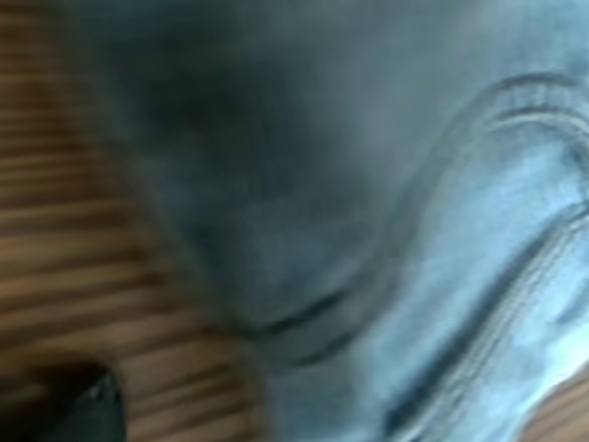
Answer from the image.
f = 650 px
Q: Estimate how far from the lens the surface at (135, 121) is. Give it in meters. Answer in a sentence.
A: The camera sees the surface at (135, 121) at a depth of 0.088m.
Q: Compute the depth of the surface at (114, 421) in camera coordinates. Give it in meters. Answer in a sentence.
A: The depth of the surface at (114, 421) is 0.101m.
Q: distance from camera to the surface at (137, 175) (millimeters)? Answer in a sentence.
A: The camera is separated from the surface at (137, 175) by 92mm.
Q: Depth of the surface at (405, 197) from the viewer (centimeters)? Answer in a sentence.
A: The surface at (405, 197) has a depth from the camera of 11.8cm.
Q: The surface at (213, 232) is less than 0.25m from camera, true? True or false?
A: True
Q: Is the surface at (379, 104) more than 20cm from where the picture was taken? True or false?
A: False
